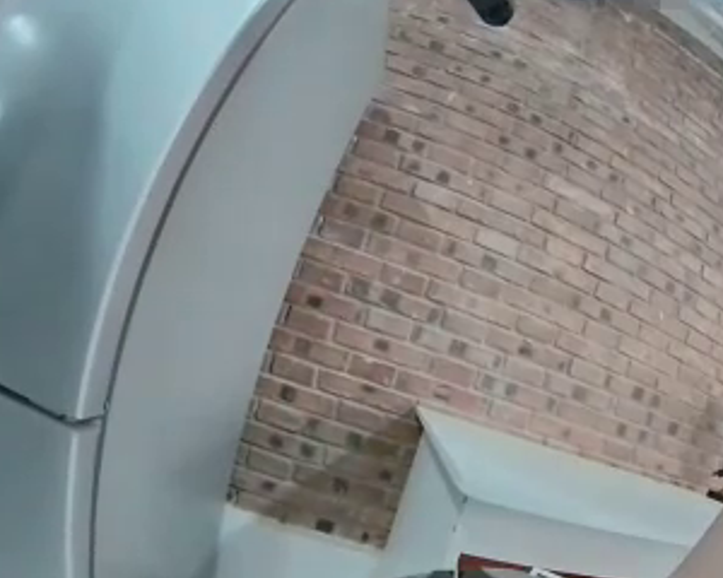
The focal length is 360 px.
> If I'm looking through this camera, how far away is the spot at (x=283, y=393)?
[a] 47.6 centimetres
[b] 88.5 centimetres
b
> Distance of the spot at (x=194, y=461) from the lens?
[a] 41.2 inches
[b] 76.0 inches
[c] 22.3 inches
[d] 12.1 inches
c
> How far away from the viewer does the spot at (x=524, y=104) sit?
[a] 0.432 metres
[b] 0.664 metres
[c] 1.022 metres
c
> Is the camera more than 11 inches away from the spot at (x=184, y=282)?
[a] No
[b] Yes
b
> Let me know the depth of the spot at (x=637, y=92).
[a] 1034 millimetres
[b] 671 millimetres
a
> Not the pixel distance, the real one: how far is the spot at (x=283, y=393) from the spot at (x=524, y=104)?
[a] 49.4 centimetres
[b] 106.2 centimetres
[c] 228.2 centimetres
b
